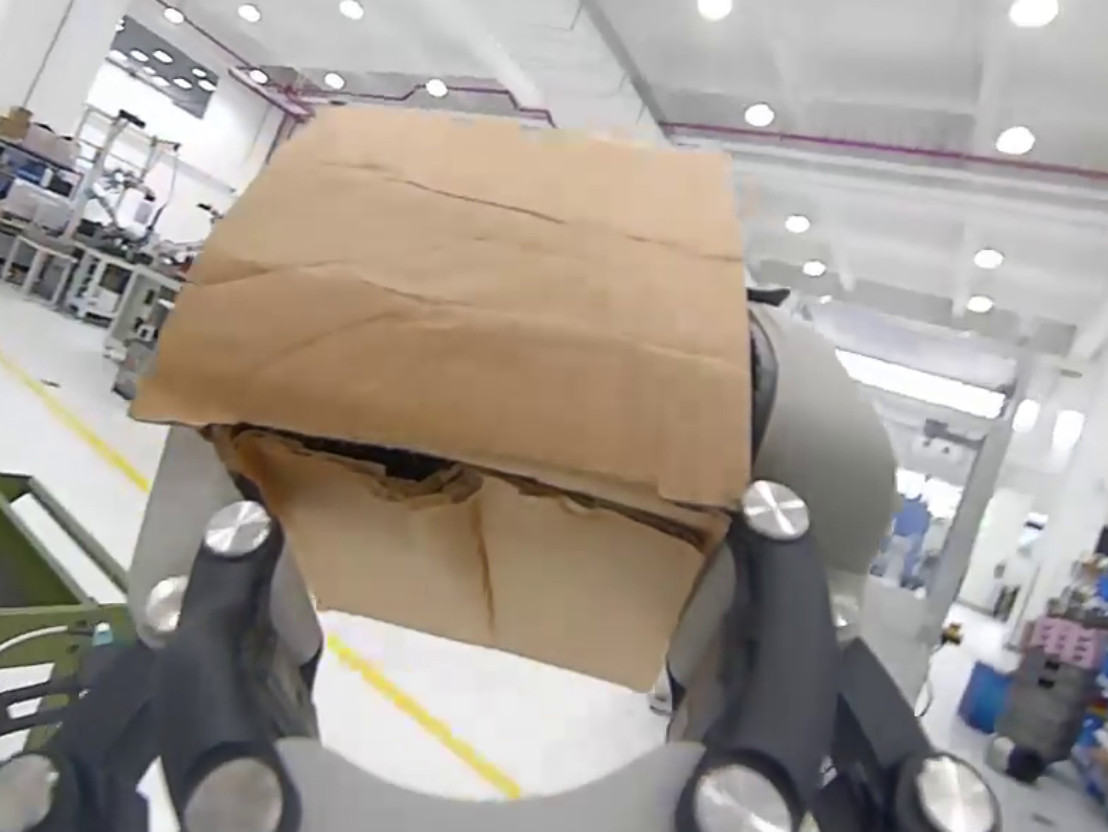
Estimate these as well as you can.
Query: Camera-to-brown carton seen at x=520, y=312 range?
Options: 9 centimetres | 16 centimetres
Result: 9 centimetres
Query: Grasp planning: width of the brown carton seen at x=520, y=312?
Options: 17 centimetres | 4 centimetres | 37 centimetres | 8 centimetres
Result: 8 centimetres
